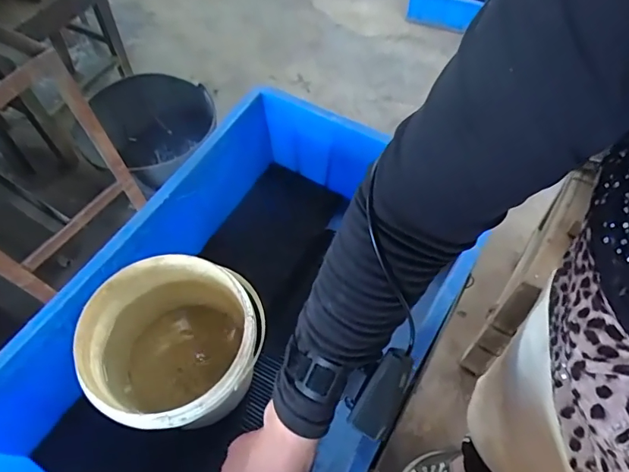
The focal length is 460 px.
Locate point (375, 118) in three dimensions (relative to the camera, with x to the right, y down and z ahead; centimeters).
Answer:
(22.6, -43.5, 169.4)

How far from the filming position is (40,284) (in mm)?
1118

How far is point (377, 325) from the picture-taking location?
0.346 metres

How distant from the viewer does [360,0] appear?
2.179 m

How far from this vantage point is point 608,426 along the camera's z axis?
191mm

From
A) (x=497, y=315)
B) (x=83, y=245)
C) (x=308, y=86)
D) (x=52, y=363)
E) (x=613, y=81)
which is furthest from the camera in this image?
(x=308, y=86)

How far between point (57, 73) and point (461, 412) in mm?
1170

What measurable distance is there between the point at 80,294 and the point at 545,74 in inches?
17.75

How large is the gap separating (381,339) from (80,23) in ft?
5.450

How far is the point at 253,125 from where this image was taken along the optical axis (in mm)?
626

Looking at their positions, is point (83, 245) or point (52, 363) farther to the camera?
point (83, 245)

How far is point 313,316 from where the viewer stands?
35.2 cm

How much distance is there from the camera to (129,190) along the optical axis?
3.918 feet

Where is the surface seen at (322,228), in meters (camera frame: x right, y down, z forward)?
(0.011, -0.011, 0.660)

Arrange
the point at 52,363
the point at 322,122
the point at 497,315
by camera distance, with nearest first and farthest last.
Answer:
the point at 52,363 < the point at 322,122 < the point at 497,315

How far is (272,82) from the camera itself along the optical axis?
69.71 inches

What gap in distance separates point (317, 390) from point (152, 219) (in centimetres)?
27.2

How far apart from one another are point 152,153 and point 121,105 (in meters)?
0.168

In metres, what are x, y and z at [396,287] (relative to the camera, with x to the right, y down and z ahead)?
(0.060, 0.038, 0.333)

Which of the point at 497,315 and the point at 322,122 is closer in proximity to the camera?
the point at 322,122

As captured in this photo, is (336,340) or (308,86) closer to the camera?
(336,340)

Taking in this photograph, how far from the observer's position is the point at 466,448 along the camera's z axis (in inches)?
37.69

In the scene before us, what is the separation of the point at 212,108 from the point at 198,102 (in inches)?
1.71
